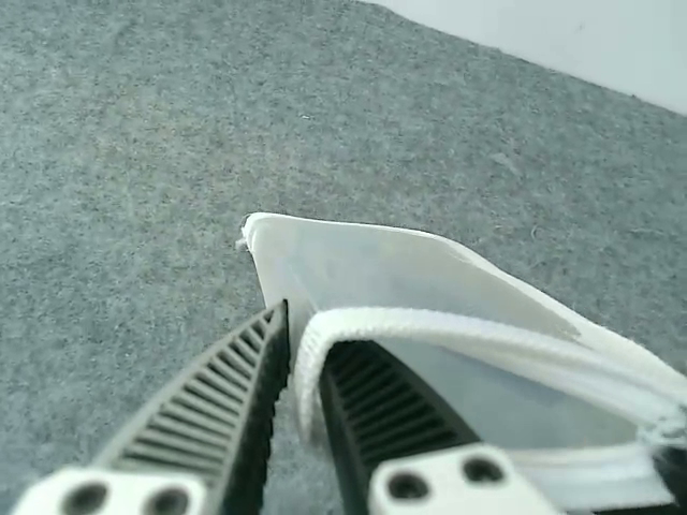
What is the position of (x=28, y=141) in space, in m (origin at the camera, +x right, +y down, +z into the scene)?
(-0.203, -0.080, 0.311)

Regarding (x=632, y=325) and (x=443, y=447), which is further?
(x=632, y=325)

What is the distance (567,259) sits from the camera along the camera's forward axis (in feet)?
1.01

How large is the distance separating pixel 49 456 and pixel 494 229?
27.8 cm

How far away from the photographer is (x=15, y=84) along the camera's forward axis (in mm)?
330

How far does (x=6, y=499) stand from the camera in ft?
0.74

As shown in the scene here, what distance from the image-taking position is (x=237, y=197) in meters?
0.31

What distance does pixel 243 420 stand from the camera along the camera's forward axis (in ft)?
0.30

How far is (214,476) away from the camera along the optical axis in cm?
8.0

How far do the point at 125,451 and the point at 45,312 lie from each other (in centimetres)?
21.8

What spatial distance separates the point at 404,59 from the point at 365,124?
0.250 feet

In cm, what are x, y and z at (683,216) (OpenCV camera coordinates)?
(23.5, -3.4, 33.6)

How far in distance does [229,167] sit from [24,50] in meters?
0.18

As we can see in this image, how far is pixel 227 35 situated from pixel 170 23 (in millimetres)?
44

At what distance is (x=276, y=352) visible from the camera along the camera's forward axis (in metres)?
0.12

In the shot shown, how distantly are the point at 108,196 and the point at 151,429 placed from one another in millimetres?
247

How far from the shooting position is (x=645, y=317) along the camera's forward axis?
29.6 centimetres

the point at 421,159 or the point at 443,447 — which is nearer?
the point at 443,447

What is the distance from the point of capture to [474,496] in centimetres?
7.1

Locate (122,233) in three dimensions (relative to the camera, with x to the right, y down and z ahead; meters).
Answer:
(-0.132, -0.019, 0.290)
